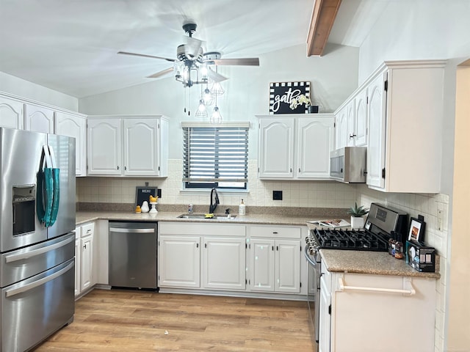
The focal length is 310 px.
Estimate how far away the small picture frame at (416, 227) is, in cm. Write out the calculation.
Opposite edges: (419, 215), (415, 242)
Real size: about 19.3 cm
Size in the image = sqrt((419 - 415)^2 + (242 - 215)^2) = 27 px
Distance from the camera = focal length * real size / size in the image = 310 * 19.3 / 27 = 221.6 cm
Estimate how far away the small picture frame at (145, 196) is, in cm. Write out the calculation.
Opposite edges: (135, 196), (160, 196)
Real size: about 34.8 cm
Size in the image = 160 - 135 = 25 px
Distance from the camera = focal length * real size / size in the image = 310 * 34.8 / 25 = 431.5 cm
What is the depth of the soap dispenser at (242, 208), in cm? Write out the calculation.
Opposite edges: (242, 198), (242, 215)
Real size: about 21.5 cm
Size in the image = 215 - 198 = 17 px
Distance from the camera = focal length * real size / size in the image = 310 * 21.5 / 17 = 392.1 cm
